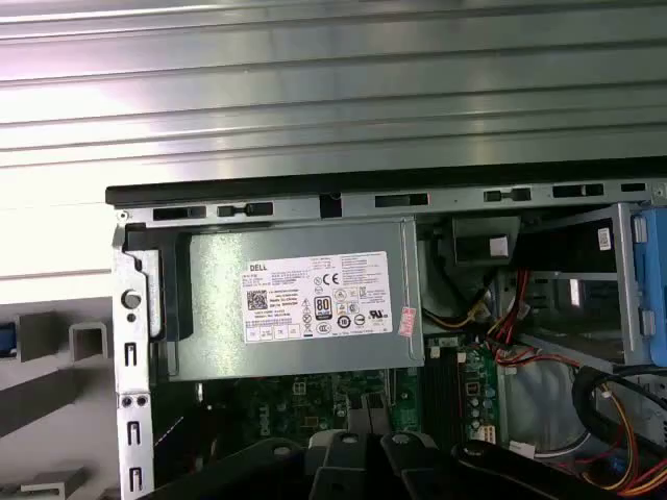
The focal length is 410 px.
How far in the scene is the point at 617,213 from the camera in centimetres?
21.4

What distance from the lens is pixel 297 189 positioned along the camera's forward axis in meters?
0.20

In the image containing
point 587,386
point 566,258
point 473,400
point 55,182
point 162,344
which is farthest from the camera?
point 55,182

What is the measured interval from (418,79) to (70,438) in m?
0.45

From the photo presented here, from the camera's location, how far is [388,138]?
0.38 metres

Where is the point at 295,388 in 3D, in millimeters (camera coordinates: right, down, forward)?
(-32, 113, 350)

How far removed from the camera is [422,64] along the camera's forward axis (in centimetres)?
38.2

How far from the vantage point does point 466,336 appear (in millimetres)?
355

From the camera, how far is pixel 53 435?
35.7 cm

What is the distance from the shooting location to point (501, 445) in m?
0.35

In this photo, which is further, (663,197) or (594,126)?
(594,126)

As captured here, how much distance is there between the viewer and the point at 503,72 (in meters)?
0.38

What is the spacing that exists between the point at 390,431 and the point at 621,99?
41.1cm

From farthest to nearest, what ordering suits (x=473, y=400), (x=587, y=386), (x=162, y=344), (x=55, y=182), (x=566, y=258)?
1. (x=55, y=182)
2. (x=473, y=400)
3. (x=587, y=386)
4. (x=566, y=258)
5. (x=162, y=344)

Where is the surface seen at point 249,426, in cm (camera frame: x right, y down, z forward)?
(-7.1, 14.6, 34.9)

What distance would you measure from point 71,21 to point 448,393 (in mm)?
480

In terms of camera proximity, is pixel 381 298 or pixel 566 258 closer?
pixel 381 298

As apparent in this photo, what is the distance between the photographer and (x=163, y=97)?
0.38m

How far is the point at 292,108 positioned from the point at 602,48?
298 millimetres

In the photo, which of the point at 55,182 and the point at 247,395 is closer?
the point at 247,395

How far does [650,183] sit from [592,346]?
0.11m

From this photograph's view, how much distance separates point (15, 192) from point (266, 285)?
31.0 centimetres

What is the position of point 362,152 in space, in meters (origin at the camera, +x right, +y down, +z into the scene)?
(0.026, -0.094, 0.378)
